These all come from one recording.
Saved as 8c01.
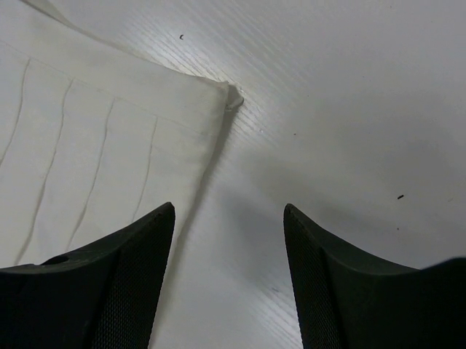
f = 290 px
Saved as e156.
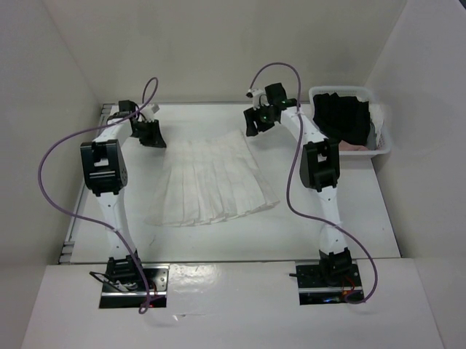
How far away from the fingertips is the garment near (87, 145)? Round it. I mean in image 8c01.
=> 13 cm
